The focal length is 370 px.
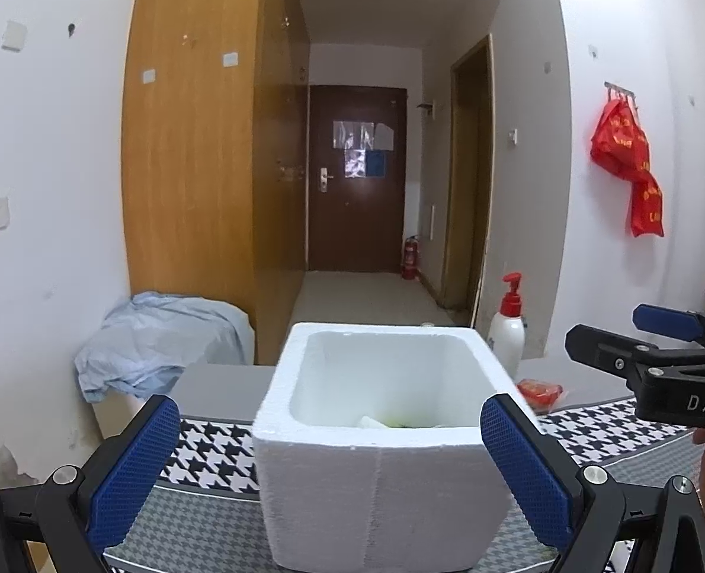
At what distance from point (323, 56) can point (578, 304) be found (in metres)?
3.464

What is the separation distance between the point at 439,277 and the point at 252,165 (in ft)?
7.123

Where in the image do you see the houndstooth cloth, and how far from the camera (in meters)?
(208,447), 0.380 meters

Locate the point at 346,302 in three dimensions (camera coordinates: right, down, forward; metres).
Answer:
(-0.052, 0.137, 3.120)

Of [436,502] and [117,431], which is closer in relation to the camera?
[436,502]

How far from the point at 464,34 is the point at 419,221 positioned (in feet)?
6.869

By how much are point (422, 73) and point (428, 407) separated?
3.996 meters

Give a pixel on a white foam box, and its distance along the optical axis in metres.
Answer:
[374, 506], 0.201 metres

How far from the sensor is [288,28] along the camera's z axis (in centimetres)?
185.1

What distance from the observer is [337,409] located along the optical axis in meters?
0.360

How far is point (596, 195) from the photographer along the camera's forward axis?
4.158ft

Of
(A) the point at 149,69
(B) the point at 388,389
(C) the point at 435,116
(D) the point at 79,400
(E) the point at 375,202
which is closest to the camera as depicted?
(B) the point at 388,389

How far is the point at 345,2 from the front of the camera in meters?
2.347

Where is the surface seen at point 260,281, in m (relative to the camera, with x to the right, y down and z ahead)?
(-0.404, -0.021, 1.572)

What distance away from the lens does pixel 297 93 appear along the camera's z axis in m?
2.622

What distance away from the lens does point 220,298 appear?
4.757ft

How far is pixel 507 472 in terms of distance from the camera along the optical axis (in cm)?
8.9

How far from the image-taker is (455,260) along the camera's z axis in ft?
9.526

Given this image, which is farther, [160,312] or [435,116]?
[435,116]
